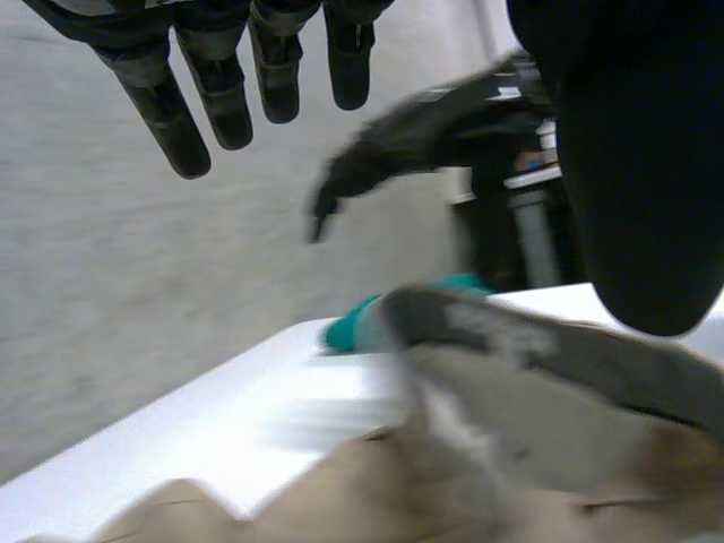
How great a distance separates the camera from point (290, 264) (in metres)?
1.01

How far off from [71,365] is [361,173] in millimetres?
557

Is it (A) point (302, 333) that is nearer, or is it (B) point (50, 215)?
(B) point (50, 215)

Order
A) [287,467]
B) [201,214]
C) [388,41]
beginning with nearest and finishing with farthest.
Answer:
1. [287,467]
2. [201,214]
3. [388,41]

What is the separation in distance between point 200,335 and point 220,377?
0.361 ft

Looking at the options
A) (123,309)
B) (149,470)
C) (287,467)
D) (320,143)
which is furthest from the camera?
(320,143)

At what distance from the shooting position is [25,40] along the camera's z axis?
2.069 ft

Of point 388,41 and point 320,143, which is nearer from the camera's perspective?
point 320,143

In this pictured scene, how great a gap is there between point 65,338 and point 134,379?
0.12 meters

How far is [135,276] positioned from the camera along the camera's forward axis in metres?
0.71

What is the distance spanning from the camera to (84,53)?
0.70m

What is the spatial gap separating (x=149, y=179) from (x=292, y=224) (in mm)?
347

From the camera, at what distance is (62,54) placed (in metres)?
0.67

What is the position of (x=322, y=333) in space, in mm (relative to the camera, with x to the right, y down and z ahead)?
(-58, 84, 644)

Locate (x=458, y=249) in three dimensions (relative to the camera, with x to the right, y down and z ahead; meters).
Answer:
(0.399, -0.108, 1.855)

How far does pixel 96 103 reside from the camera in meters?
0.70

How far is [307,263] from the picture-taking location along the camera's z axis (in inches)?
41.65

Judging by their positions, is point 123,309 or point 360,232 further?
point 360,232

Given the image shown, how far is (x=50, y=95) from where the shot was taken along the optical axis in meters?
0.65

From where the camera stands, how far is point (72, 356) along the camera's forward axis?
621 millimetres

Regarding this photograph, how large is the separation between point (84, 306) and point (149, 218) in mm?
181

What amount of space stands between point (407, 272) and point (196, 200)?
31.19 inches

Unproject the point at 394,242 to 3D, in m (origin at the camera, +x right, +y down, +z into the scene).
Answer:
(0.099, -0.103, 1.410)
